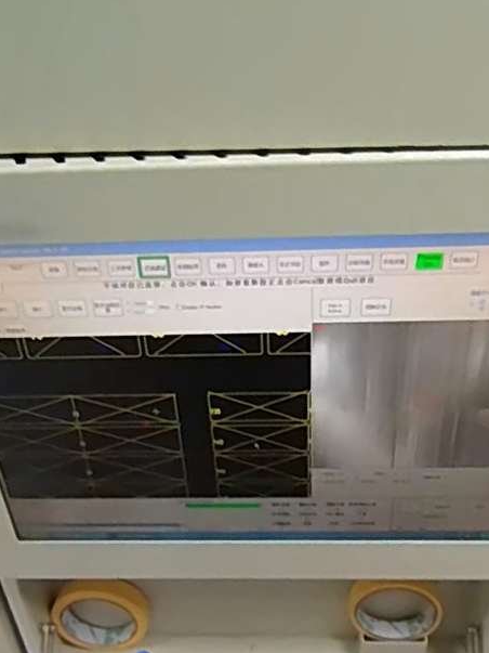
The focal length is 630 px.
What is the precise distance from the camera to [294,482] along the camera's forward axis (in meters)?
0.470

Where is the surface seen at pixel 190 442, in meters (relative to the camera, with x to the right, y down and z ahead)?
(-0.039, 0.086, 0.458)

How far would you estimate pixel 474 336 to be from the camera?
15.93 inches

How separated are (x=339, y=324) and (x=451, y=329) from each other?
73 millimetres

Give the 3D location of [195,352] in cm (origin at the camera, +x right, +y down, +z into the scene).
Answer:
(-3.3, 1.8, 42.7)

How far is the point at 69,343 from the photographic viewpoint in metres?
0.430

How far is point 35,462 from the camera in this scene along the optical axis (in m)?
0.478

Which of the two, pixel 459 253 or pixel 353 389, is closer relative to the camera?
pixel 459 253

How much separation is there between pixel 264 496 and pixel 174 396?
0.110m

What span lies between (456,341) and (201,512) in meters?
0.238

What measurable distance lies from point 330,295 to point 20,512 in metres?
0.308

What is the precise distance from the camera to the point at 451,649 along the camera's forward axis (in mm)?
624

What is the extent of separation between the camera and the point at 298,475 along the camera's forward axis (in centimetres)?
46.7

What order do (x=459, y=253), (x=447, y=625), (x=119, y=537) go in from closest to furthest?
(x=459, y=253) → (x=119, y=537) → (x=447, y=625)

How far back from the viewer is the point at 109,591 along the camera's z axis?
24.91 inches

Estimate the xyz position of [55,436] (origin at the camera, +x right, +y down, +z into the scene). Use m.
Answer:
(-0.139, 0.083, 0.465)

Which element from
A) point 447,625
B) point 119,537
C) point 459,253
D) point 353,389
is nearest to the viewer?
point 459,253

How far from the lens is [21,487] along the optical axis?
489mm

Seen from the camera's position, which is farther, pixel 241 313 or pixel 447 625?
pixel 447 625

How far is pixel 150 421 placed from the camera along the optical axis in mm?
454

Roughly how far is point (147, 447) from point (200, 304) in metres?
0.127

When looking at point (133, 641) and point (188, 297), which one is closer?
point (188, 297)

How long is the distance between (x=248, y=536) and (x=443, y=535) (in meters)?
0.156
